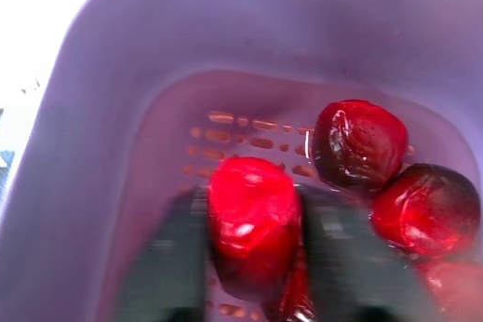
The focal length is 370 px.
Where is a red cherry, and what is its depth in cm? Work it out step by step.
Position in the image: (428, 212)
Opposite edges: (375, 199), (480, 220)
Size in the image = sqrt((480 - 375)**2 + (220 - 199)**2) = 107 px
Physical size ~ 3.3 cm
Distance from the camera = focal length * physical size / size in the image = 370 * 3.3 / 107 = 11.4 cm
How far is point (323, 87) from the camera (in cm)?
13.5
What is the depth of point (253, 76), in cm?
13.6
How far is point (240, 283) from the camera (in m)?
0.083
